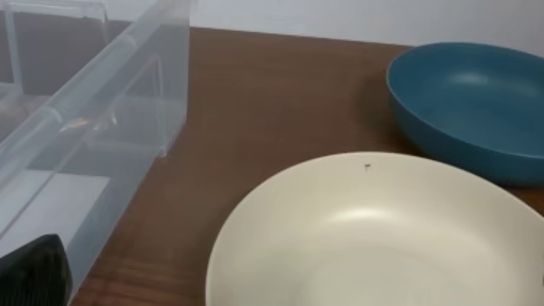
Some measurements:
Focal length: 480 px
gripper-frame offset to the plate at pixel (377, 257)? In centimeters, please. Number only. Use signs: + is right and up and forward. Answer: 5.2, -15.9, 16.4
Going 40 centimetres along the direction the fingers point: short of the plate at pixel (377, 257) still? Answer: no
